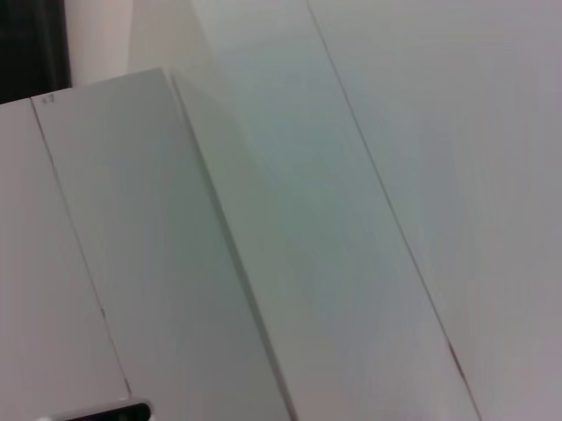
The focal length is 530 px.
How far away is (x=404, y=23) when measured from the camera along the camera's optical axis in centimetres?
60.0

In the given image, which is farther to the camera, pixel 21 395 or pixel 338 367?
pixel 21 395

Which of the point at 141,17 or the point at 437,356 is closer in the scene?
the point at 437,356

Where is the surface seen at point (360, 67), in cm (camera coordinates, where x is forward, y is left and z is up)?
(69.9, -9.7, 19.1)

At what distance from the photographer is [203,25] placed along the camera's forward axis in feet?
3.953

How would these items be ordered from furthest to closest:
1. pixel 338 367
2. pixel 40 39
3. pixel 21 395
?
pixel 40 39, pixel 21 395, pixel 338 367

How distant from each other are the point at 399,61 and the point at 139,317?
44.49 inches

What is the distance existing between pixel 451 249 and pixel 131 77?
1.296 m

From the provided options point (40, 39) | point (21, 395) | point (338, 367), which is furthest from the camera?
point (40, 39)

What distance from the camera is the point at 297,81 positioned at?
0.868 m

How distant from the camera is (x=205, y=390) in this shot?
146.4 centimetres

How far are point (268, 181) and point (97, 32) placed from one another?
174.4 cm

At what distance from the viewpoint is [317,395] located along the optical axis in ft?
3.867

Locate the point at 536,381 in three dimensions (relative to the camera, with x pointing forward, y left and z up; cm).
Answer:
(57.2, -26.7, -18.0)

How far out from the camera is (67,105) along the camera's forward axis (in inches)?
62.81

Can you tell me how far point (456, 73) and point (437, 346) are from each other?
361mm

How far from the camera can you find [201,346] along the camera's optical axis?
1498mm

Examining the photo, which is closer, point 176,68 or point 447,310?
point 447,310

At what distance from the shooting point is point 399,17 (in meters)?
0.605

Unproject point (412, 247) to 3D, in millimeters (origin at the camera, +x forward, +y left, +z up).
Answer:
(705, -166, -47)

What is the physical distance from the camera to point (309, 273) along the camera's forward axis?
1.034 m

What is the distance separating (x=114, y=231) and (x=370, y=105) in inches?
41.80

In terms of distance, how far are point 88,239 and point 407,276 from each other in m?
1.086
